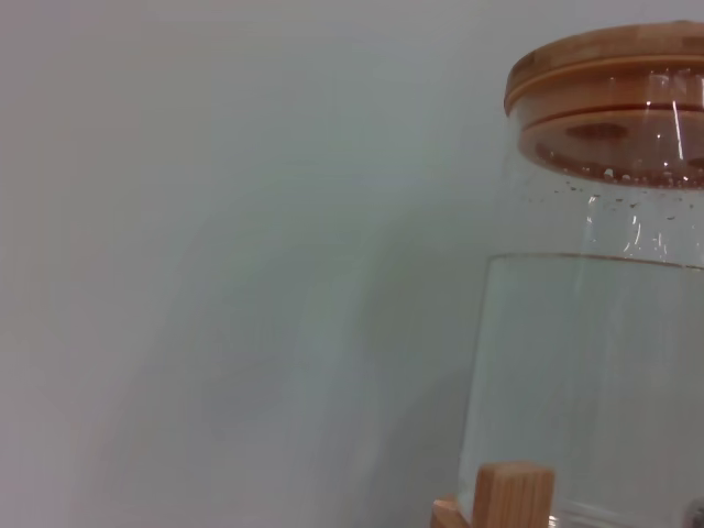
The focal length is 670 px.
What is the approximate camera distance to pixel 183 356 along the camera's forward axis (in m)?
0.416

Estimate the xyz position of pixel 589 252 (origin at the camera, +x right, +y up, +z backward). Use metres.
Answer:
(0.102, 0.006, -0.282)

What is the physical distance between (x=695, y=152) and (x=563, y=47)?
0.224 ft

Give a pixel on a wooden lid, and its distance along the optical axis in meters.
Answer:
(604, 63), 0.270 meters

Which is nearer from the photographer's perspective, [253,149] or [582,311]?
[582,311]

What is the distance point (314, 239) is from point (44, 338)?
0.172 meters

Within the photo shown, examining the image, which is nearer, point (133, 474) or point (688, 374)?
point (688, 374)

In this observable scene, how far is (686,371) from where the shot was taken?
0.921 ft

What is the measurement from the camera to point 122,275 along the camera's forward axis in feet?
1.344

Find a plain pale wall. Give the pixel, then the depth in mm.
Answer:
[219, 219], 420 mm

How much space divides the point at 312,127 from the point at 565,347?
0.222 metres

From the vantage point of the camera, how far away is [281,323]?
1.399 ft

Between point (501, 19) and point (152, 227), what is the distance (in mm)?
269

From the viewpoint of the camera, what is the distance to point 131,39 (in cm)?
41.5

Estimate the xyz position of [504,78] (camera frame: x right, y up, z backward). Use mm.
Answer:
(108, 127, -455)

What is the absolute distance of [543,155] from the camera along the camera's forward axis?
1.031 ft

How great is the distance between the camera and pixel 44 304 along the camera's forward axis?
1.318 feet

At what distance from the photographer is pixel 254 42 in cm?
42.8

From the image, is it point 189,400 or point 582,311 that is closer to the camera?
point 582,311
